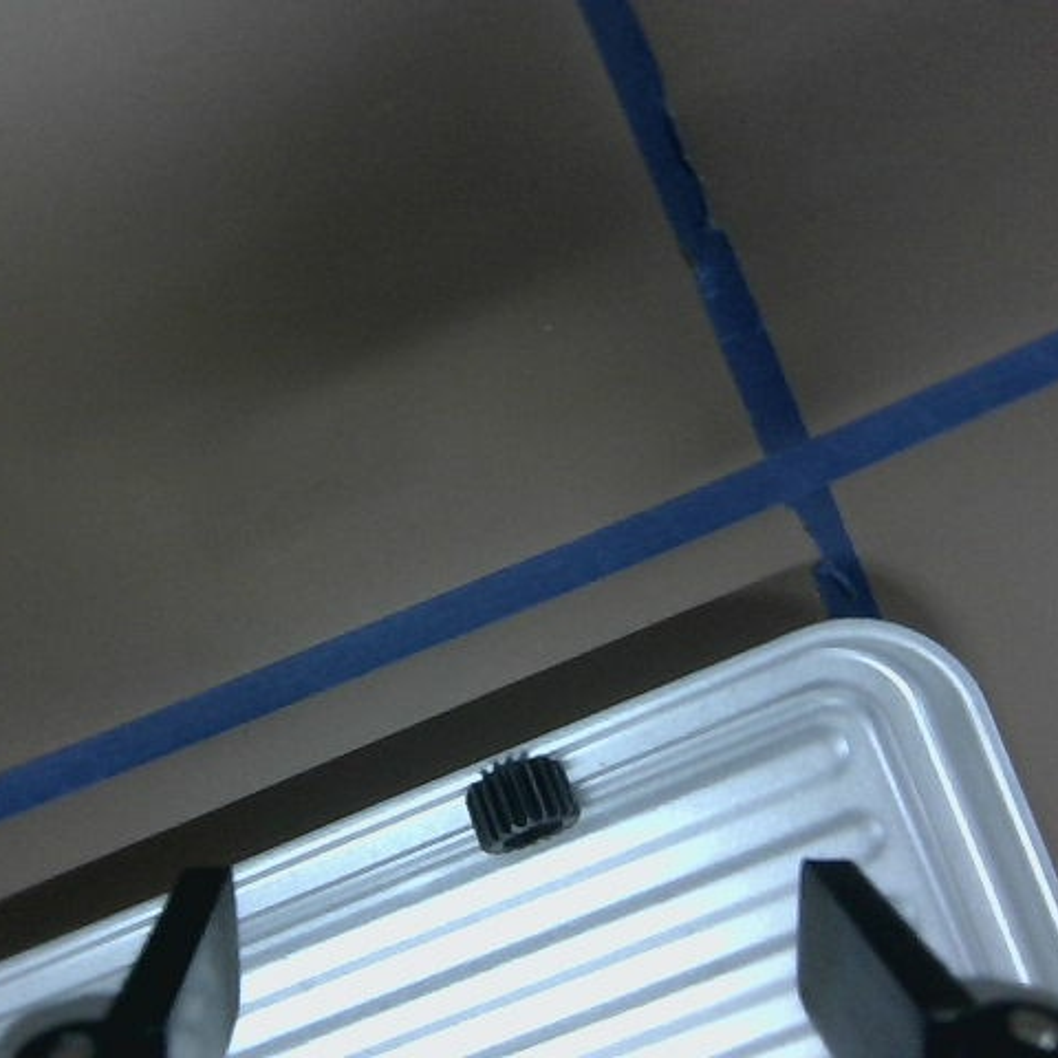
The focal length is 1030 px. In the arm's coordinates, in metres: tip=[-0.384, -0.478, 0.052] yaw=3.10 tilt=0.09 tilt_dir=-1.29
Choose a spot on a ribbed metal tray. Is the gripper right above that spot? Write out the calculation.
Ribbed metal tray: at (635, 935)
Spot straight below the gripper: (503, 812)
Offset right in the picture ≈ 0.028 m
Offset up in the picture ≈ -0.034 m
Picture right, in the arm's axes = (cos(yaw), sin(yaw)) = (cos(3.10), sin(3.10)) = (-0.999, 0.042)
Picture up, in the arm's axes = (-sin(yaw), cos(yaw)) = (-0.042, -0.999)
Move = offset right · picture right + offset up · picture up = 0.028 · (-0.999, 0.042) + (-0.034) · (-0.042, -0.999) = (-0.027, 0.035) m
New position = tip + move = (-0.384, -0.478) + (-0.027, 0.035) = (-0.411, -0.443) m
Distance to move = √((-0.027)² + 0.035²) = 0.044 m
Lined up (within 0.02 m)? 0.044 ≥ 0.02, so no
